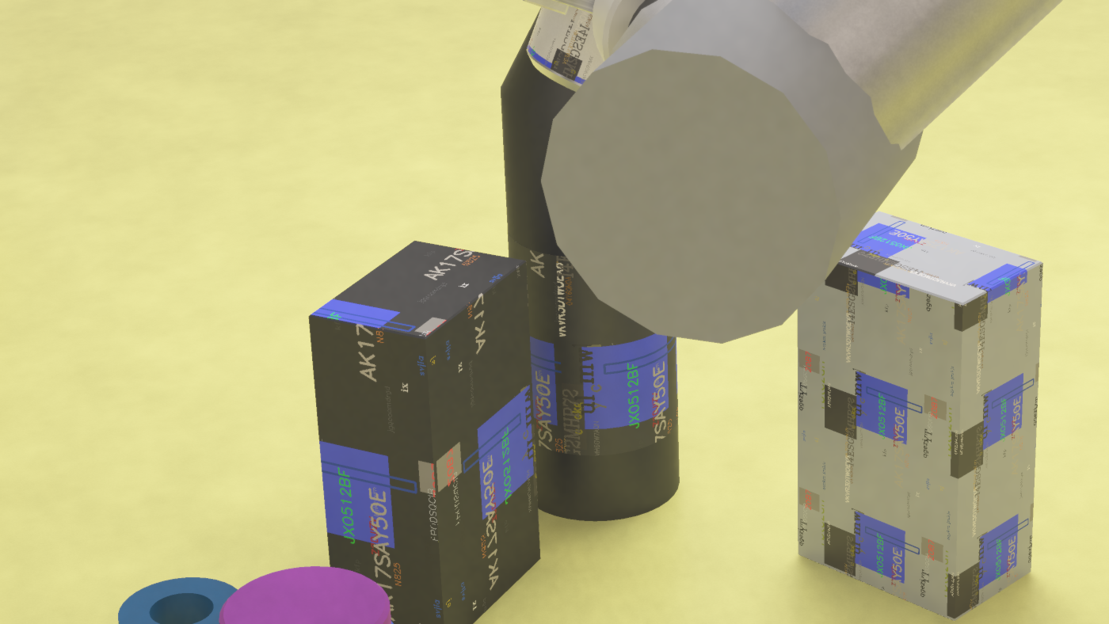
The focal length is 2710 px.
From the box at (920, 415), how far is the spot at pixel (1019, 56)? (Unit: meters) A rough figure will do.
around 0.8 m
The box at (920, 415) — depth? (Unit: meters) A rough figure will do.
around 1.3 m
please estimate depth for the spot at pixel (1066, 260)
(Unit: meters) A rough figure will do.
around 1.7 m
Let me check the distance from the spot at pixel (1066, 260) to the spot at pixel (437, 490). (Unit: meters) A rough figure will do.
around 0.6 m
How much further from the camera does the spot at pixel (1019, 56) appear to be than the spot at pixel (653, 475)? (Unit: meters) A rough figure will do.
around 0.6 m
